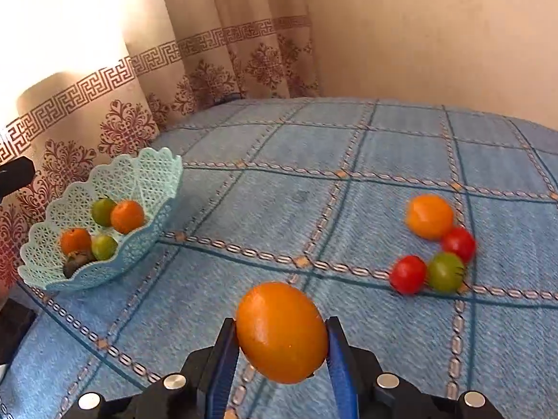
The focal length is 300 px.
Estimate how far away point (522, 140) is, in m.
0.30
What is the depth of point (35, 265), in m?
0.24
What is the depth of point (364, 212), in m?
0.26
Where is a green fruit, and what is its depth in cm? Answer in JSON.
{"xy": [444, 268], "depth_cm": 17.8}
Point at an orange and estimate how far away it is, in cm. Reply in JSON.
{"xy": [279, 327], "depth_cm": 9.8}
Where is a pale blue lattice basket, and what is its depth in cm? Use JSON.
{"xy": [150, 177], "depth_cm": 33.4}
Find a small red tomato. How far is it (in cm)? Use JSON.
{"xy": [409, 270], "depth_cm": 18.5}
